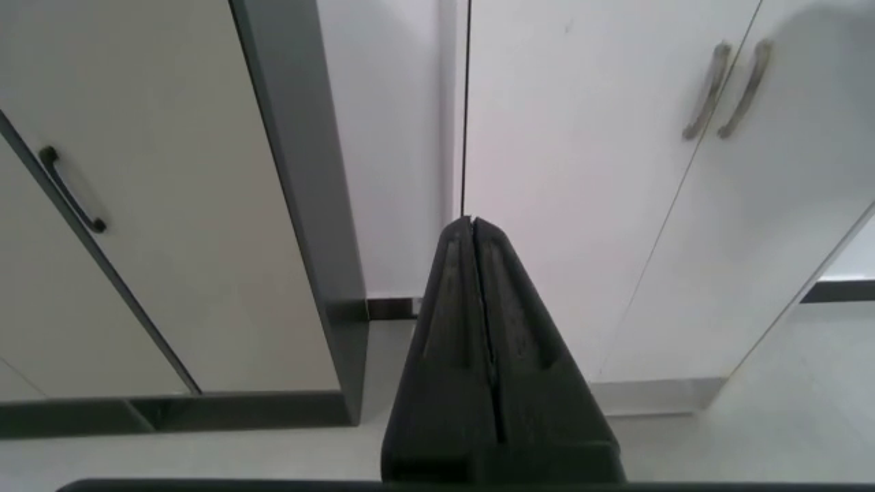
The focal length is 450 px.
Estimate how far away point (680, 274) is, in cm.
56.4
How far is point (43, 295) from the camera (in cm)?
54.6
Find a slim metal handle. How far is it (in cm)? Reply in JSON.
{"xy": [721, 49], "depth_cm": 37.1}
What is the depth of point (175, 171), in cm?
44.0
